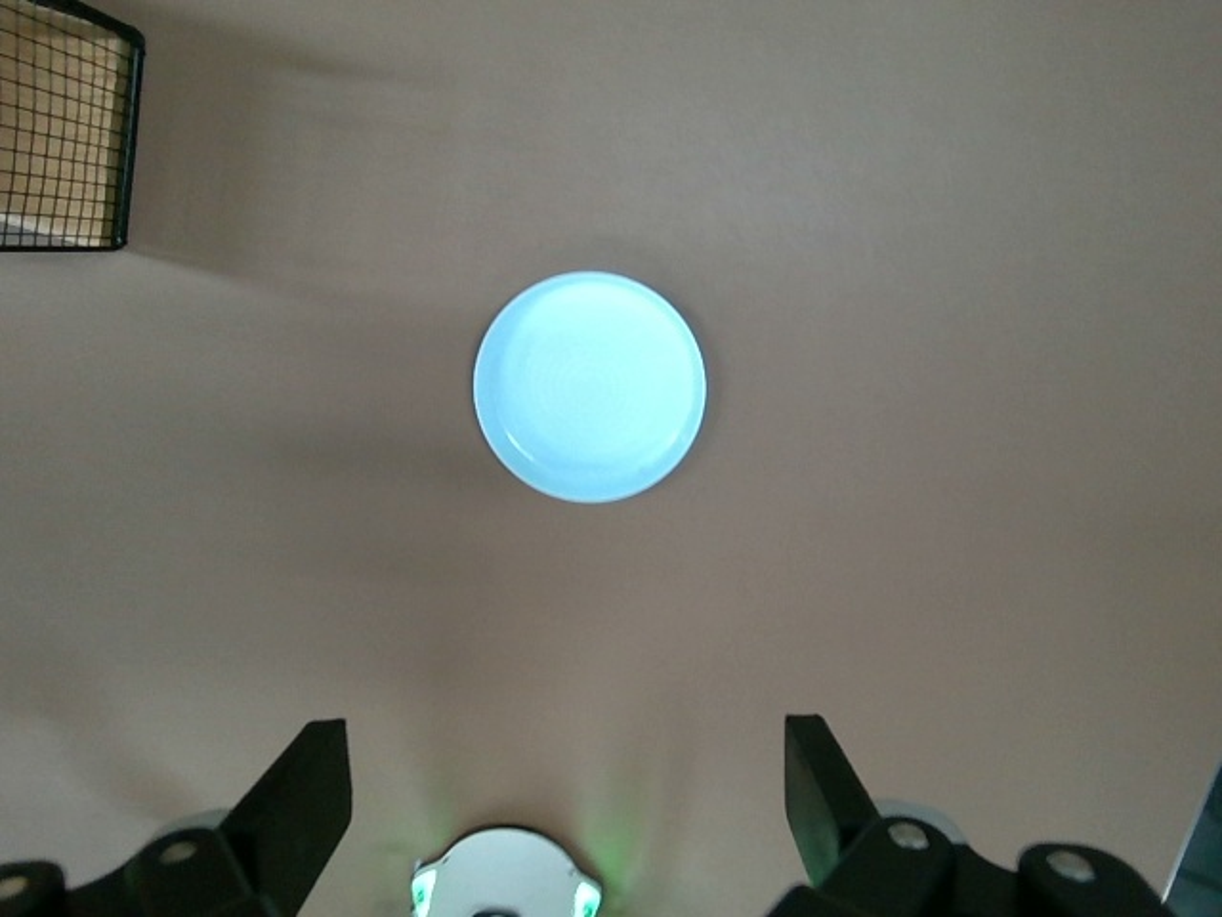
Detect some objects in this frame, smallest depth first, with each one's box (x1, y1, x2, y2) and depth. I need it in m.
1. black wire basket: [0, 0, 145, 250]; 0.500 m
2. light blue plate: [474, 271, 706, 502]; 0.601 m

